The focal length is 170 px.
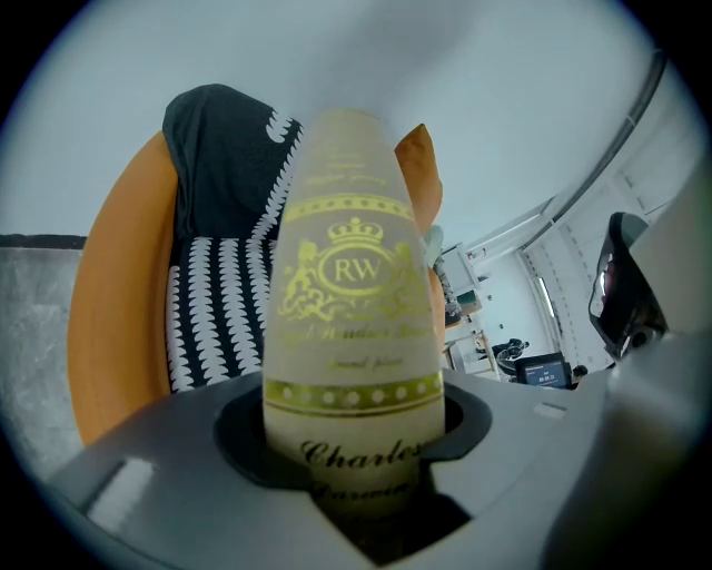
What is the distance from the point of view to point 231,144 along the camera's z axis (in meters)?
0.210

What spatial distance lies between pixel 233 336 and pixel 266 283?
14.8 cm

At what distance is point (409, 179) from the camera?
34.4cm

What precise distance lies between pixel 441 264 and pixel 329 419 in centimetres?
144.1

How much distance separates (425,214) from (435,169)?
0.430 ft

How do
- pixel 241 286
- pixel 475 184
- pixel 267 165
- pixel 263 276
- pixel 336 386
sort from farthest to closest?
pixel 475 184 > pixel 263 276 > pixel 241 286 > pixel 267 165 > pixel 336 386

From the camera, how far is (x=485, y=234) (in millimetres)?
1494

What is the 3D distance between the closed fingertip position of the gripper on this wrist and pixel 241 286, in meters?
0.340

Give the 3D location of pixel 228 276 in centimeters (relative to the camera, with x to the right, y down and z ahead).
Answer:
(-27.7, -1.1, 31.7)

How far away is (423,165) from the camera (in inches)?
12.91

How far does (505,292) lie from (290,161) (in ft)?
20.222

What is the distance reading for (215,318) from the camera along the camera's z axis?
26.1cm

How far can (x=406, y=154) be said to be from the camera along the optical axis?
0.324 m

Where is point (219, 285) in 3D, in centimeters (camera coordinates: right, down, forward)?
(-28.3, 0.8, 29.5)

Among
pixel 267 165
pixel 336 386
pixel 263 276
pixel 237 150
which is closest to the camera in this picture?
pixel 336 386

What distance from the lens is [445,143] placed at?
427 mm

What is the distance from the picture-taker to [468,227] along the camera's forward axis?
47.22 inches

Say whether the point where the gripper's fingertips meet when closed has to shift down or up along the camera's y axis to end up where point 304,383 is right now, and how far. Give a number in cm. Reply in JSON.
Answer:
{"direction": "up", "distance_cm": 2.1}

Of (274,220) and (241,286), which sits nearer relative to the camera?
(241,286)

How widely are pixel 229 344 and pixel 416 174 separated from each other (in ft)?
1.742

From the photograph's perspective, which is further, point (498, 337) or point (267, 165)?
point (498, 337)

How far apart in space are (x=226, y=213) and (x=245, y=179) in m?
0.090

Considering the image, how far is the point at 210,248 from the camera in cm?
31.6

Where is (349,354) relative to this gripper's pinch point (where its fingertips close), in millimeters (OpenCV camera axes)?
(-10, -31, -61)

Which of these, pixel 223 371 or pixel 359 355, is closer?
pixel 359 355

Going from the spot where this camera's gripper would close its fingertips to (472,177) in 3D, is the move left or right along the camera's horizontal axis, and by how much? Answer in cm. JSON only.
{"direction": "right", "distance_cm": 54.2}

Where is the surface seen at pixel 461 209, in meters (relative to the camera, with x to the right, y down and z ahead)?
(0.651, -0.443, 0.893)
